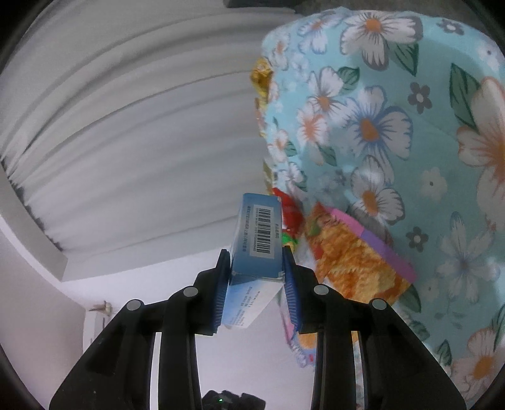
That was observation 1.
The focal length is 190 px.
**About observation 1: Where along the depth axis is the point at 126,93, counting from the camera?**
67.8 centimeters

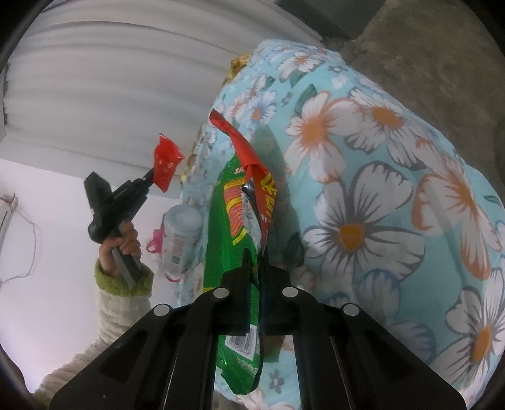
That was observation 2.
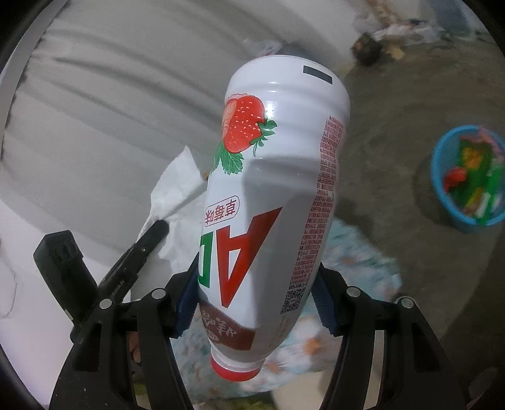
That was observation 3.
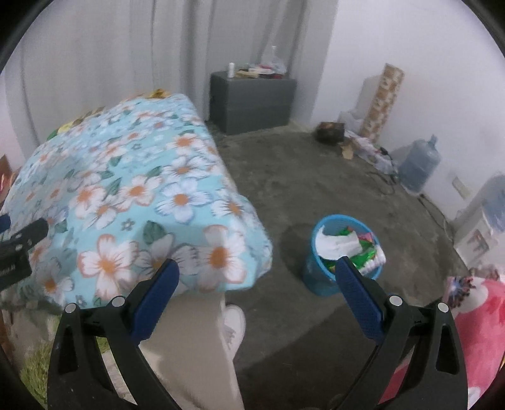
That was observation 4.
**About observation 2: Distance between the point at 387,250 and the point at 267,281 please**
5.8 centimeters

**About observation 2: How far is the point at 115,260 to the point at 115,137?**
113.5 centimeters

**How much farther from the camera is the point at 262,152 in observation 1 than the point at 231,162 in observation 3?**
103.6 centimeters

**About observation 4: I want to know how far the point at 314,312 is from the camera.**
58.3 centimeters

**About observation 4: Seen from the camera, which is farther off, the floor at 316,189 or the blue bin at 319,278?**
The floor

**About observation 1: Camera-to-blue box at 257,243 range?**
11.8 centimeters

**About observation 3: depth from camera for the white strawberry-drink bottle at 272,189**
7.0 centimeters

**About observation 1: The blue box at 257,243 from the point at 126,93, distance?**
104.3 centimeters

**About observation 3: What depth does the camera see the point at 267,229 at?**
7.1 centimeters

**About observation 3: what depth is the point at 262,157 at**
7.0 centimeters

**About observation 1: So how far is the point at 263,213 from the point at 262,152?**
103.2 centimeters

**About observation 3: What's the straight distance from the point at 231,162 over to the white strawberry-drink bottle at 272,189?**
2.0 centimeters

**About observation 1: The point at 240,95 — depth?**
87.5 centimeters

